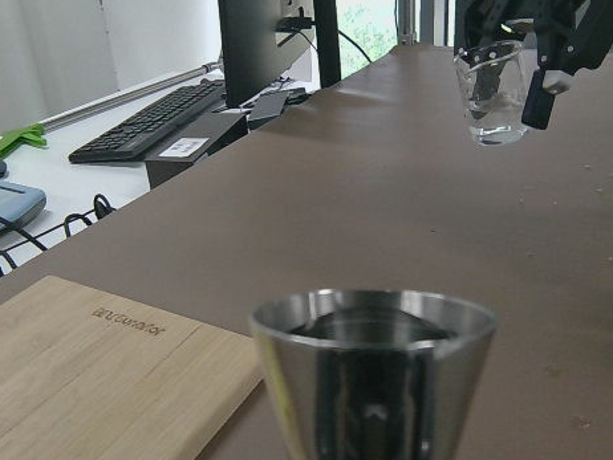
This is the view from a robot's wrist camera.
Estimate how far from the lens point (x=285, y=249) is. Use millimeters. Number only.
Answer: 594
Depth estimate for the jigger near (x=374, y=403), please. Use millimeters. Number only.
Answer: 122
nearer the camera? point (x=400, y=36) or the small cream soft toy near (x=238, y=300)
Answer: no small cream soft toy in this image
